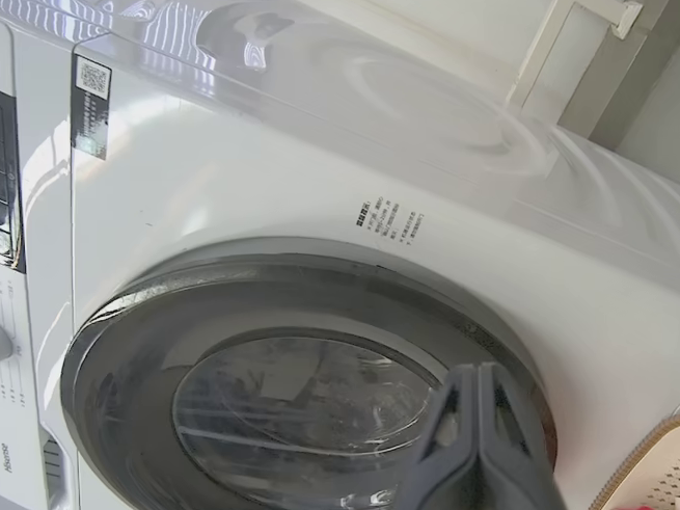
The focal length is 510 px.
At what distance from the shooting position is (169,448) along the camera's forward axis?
58.7cm

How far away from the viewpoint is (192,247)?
0.471 metres

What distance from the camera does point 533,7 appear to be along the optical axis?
1.261m

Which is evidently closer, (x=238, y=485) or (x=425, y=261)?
(x=425, y=261)

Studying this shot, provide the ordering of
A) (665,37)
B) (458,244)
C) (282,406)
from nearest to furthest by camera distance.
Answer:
(458,244)
(282,406)
(665,37)

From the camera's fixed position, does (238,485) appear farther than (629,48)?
No

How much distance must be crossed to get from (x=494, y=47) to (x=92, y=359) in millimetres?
1199

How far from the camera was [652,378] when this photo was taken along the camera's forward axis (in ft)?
1.473

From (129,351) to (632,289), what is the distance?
0.444m

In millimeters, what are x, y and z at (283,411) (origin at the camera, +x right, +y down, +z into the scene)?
(-65, 176, 580)

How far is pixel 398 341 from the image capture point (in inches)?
17.25

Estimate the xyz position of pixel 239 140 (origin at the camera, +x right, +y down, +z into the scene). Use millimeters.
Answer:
(-71, -81, 418)

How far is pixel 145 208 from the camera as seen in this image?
0.459 meters

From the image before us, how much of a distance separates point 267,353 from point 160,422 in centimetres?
15.4

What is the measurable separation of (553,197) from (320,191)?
0.246 metres

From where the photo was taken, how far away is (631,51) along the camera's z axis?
3.544 feet

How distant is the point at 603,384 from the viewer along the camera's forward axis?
462 millimetres

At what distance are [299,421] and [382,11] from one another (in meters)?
1.093

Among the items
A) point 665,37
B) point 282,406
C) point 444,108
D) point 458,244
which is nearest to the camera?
point 458,244

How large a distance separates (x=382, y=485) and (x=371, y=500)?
1.22 inches

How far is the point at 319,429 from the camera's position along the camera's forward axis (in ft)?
1.949

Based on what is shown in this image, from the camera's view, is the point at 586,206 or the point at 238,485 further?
the point at 238,485

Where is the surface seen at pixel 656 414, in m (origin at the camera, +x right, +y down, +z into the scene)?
(0.332, 0.166, 0.469)
